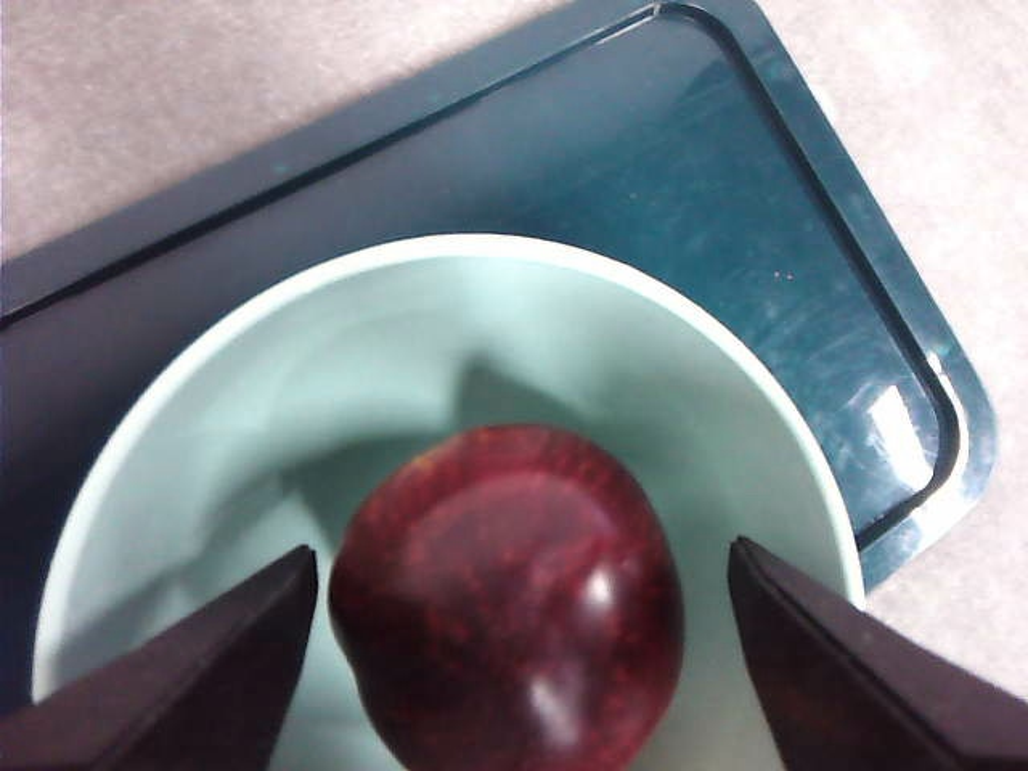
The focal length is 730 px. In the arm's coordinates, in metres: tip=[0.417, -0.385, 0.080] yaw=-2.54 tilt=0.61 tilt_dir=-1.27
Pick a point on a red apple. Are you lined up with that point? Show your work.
Red apple: pixel (505, 595)
Where the gripper would land if it went straight down: (532, 561)
Error right in the picture ~ -0.007 m
Error up in the picture ~ -0.004 m
Picture right, in the arm's axes = (cos(yaw), sin(yaw)) = (cos(-2.54), sin(-2.54)) = (-0.824, -0.566)
Picture up, in the arm's axes = (-sin(yaw), cos(yaw)) = (0.566, -0.824)
Move = error right * picture right + error up * picture up = -0.007 * (-0.824, -0.566) + (-0.004) * (0.566, -0.824) = (0.004, 0.007) m
Target = tip + move = (0.417, -0.385) + (0.004, 0.007) = (0.421, -0.378) m
Distance to move = sqrt(0.004**2 + 0.007**2) = 0.008 m
Lined up (within 0.02 m)? 0.008 < 0.02, so yes
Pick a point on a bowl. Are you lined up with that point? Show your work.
Bowl: pixel (394, 346)
Where the gripper would land if it went straight down: (532, 561)
Error right in the picture ~ -0.024 m
Error up in the picture ~ 0.041 m
Picture right, in the arm's axes = (cos(yaw), sin(yaw)) = (cos(-2.54), sin(-2.54)) = (-0.824, -0.566)
Picture up, in the arm's axes = (-sin(yaw), cos(yaw)) = (0.566, -0.824)
Move = error right * picture right + error up * picture up = -0.024 * (-0.824, -0.566) + 0.041 * (0.566, -0.824) = (0.043, -0.020) m
Target = tip + move = (0.417, -0.385) + (0.043, -0.020) = (0.460, -0.405) m
Distance to move = sqrt(0.043**2 + (-0.020)**2) = 0.047 m
Lined up (within 0.02 m)? 0.047 >= 0.02, so no
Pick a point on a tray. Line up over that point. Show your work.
Tray: pixel (654, 137)
Where the gripper would land if it went straight down: (532, 561)
Error right in the picture ~ 0.041 m
Error up in the picture ~ 0.107 m
Picture right, in the arm's axes = (cos(yaw), sin(yaw)) = (cos(-2.54), sin(-2.54)) = (-0.824, -0.566)
Picture up, in the arm's axes = (-sin(yaw), cos(yaw)) = (0.566, -0.824)
Move = error right * picture right + error up * picture up = 0.041 * (-0.824, -0.566) + 0.107 * (0.566, -0.824) = (0.027, -0.111) m
Target = tip + move = (0.417, -0.385) + (0.027, -0.111) = (0.444, -0.496) m
Distance to move = sqrt(0.027**2 + (-0.111)**2) = 0.114 m
Already lined up (within 0.02 m)? 0.114 >= 0.02, so no
